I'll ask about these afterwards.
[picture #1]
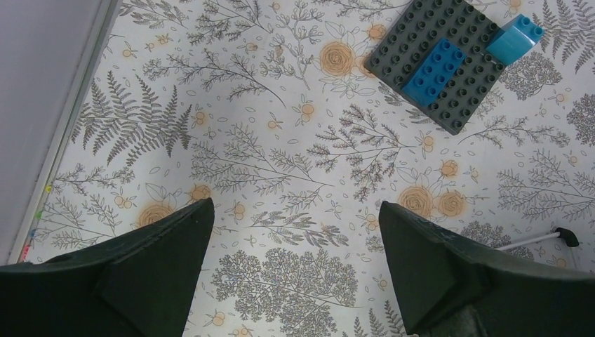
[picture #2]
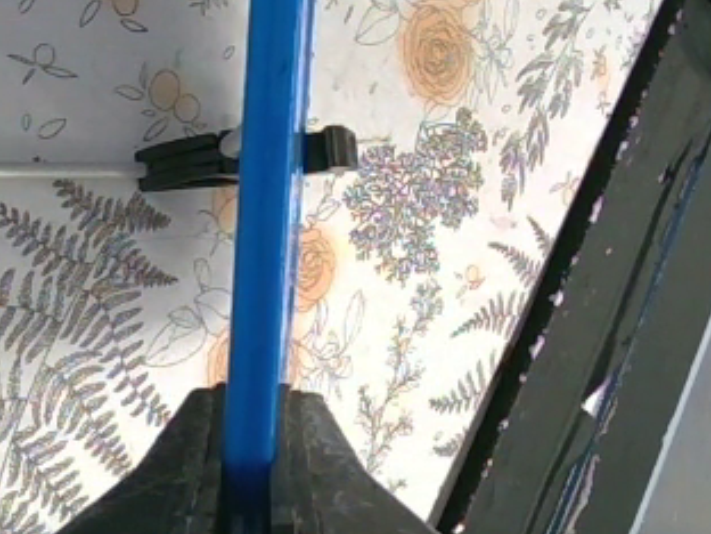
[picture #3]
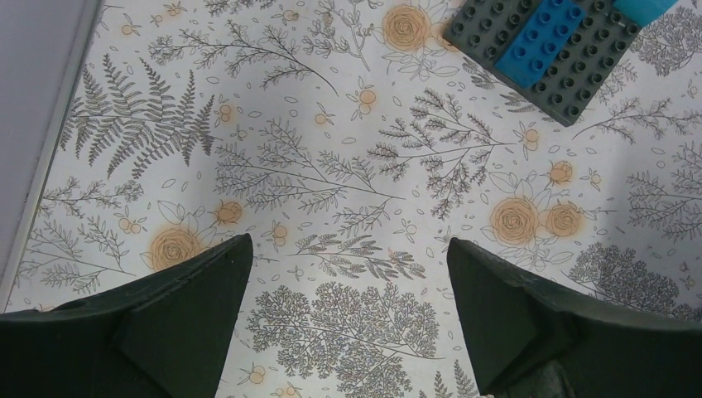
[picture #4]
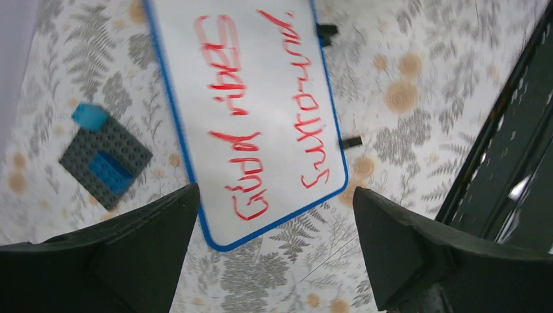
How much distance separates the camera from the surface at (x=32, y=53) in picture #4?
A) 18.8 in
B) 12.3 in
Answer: A)
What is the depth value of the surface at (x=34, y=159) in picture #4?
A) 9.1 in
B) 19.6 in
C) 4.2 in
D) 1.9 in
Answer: B)
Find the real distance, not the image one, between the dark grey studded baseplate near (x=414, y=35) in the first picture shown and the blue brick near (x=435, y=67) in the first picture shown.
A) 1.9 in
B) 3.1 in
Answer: A)
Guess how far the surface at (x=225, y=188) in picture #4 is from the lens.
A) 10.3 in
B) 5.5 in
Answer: A)
